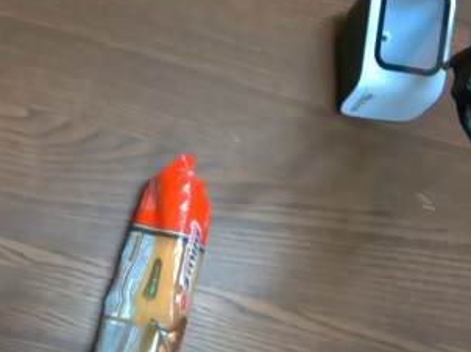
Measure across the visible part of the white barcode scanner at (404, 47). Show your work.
True size ≈ 10.4 cm
Endpoints: (339, 39), (447, 53)
Apparent size = √((447 - 339)² + (53 - 39)²) = 109 px
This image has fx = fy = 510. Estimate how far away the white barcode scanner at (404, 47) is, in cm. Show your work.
Distance = focal length × true size / apparent size = 510 × 10.4 / 109 = 48.7 cm
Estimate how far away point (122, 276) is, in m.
0.419
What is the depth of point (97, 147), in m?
0.471
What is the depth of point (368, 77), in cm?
47.6
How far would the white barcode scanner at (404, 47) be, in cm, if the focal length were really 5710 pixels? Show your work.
Distance = focal length × true size / apparent size = 5710 × 10.4 / 109 = 544.8 cm
